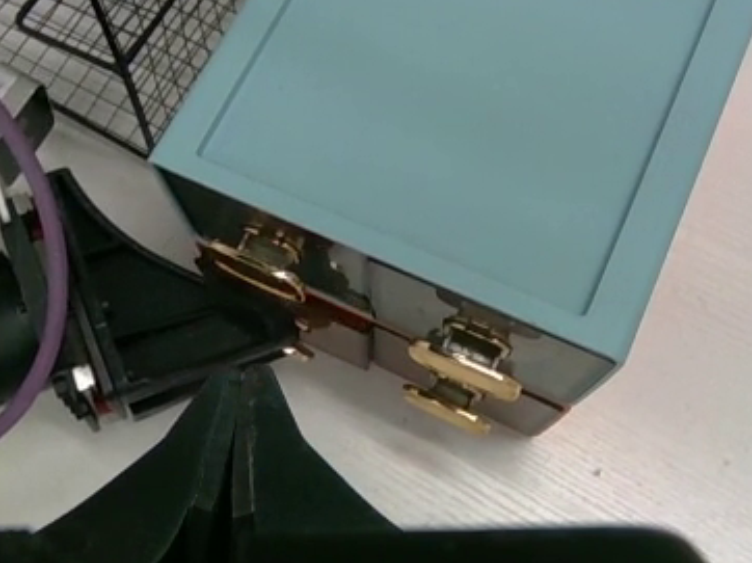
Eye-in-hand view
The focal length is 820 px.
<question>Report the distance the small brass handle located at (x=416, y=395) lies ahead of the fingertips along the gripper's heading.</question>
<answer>0.100 m forward.</answer>
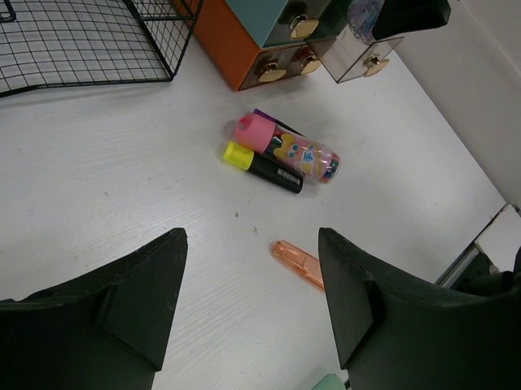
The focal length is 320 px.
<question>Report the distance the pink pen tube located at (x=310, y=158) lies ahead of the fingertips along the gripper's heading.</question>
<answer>0.197 m forward.</answer>
